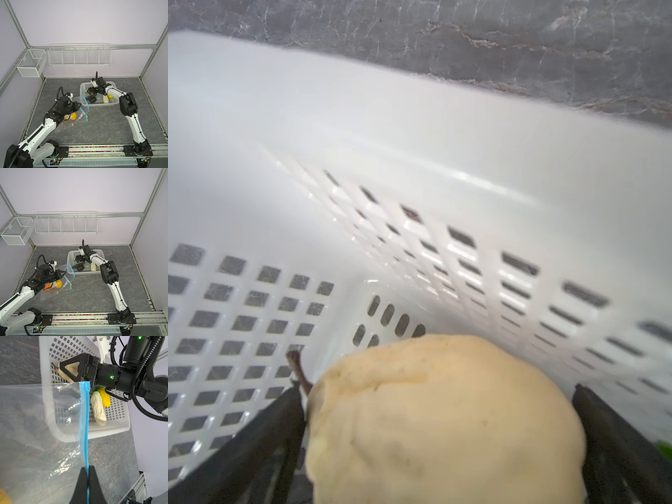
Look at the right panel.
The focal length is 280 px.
<question>Current distance from fingertips to the peach fruit at (439, 427)? Roughly is fine. Answer in a sentence.</question>
<answer>From the end effector fingertips to the peach fruit at (439, 427) it is 0.03m.</answer>
